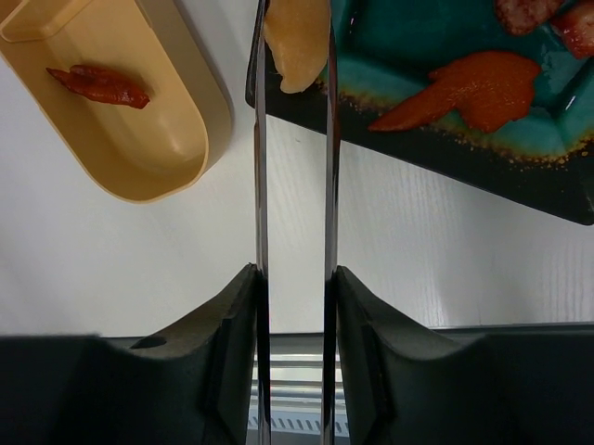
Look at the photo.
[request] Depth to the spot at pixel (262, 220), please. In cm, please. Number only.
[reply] 27.2
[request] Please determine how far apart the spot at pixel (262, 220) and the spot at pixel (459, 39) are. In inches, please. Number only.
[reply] 6.6
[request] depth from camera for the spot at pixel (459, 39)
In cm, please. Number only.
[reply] 18.0
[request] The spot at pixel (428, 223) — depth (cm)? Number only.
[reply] 24.7
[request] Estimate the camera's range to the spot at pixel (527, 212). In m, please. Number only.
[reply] 0.226
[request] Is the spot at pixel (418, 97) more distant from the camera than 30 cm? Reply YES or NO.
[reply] NO
